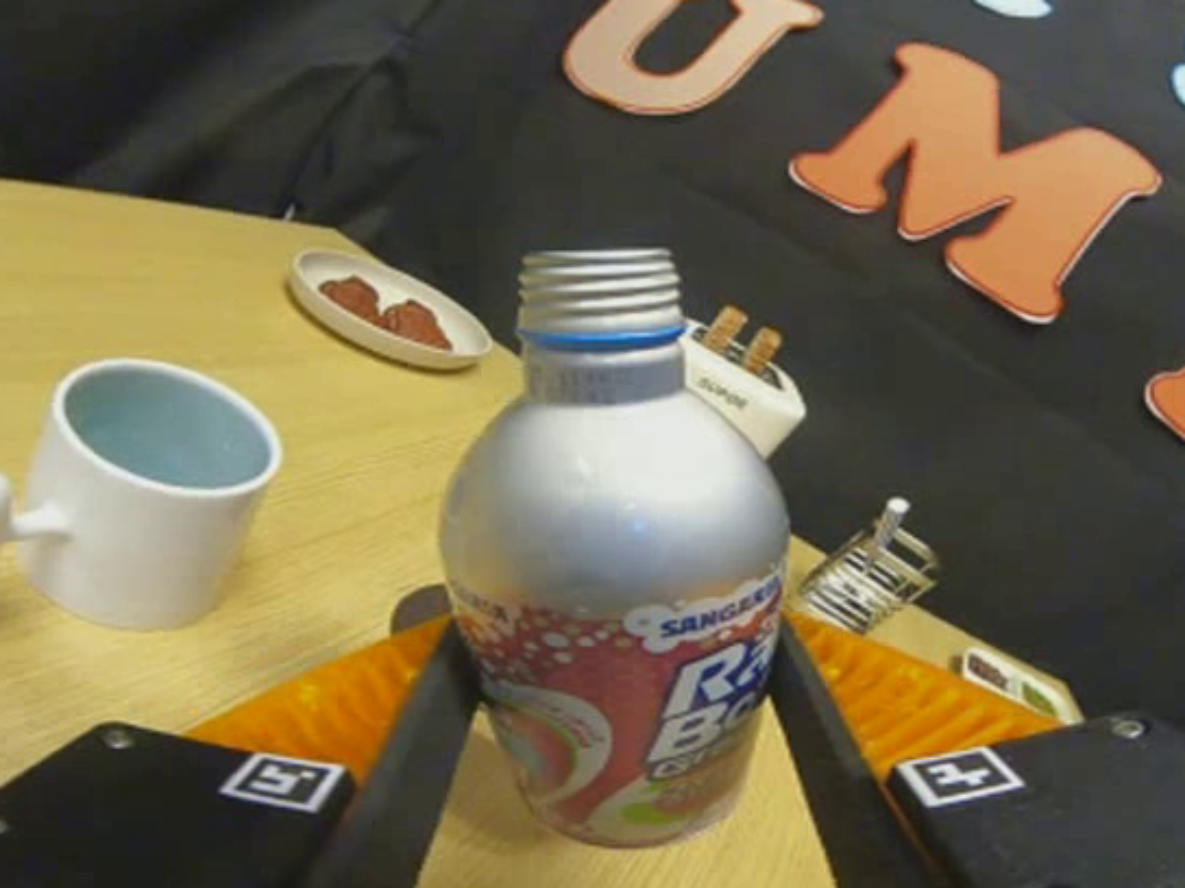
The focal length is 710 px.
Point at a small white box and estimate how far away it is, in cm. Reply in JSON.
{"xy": [746, 386], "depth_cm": 49.5}
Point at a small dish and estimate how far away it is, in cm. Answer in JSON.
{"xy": [388, 307], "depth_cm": 69.1}
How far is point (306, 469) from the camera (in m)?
0.398
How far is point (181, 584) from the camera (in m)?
0.216
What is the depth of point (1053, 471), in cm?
70.5
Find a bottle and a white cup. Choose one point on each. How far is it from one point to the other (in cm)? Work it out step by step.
Bottle: at (617, 547), depth: about 10.3 cm
White cup: at (129, 490), depth: about 18.5 cm
Difference in the image plane: about 15.0 cm
Depth difference = 18.5 - 10.3 = 8.2 cm
Straight-line distance = sqrt(difference in the image plane^2 + depth difference^2) = sqrt(15.0^2 + 8.2^2) = 17.1 cm
